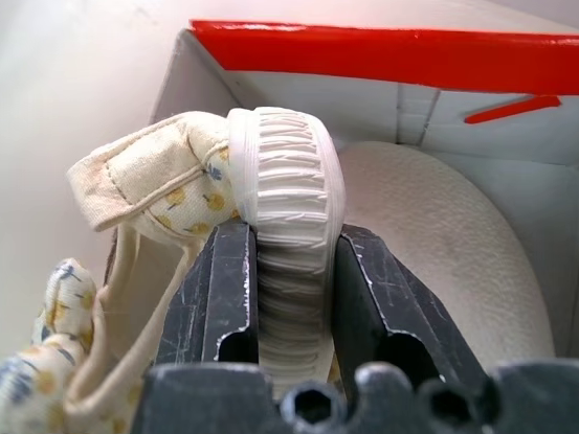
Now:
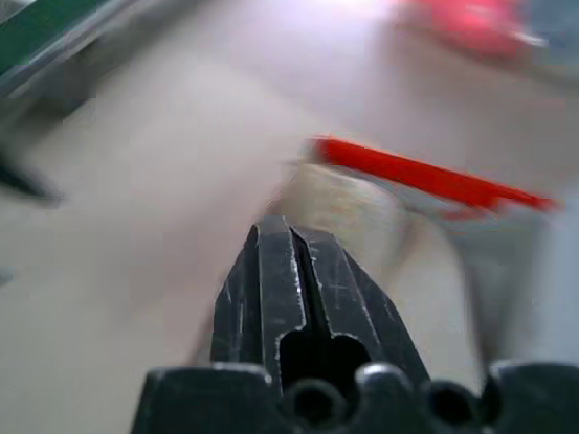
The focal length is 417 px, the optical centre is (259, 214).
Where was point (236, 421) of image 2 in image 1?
on the gripper
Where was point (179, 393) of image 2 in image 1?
on the gripper
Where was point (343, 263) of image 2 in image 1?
on the gripper
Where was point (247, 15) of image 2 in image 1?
out of view
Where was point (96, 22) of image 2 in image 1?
out of view
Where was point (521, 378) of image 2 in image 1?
on the gripper
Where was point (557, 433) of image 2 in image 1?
on the gripper
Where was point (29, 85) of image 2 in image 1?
out of view
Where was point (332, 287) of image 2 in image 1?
on the gripper
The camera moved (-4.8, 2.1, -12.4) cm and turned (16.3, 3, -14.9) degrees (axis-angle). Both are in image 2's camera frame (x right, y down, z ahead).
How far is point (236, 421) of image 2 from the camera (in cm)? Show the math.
In image 1: it moves with the camera, so can't triangulate
Estimated depth ≈ 5.2 cm
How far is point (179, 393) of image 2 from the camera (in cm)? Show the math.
In image 1: it moves with the camera, so can't triangulate
Estimated depth ≈ 5.5 cm
